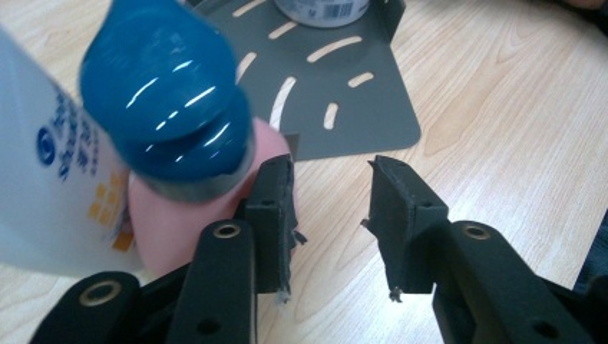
[INFO] the spot at [518, 123] depth from viewpoint (cm): 25
[INFO] depth of the glossy blue cap @ [169, 101] (cm): 7
[INFO] the bottle @ [50, 178] depth (cm): 9
[INFO] depth at the spot at [418, 222] (cm): 8
[INFO] distance camera to the spot at [251, 40] (cm): 26
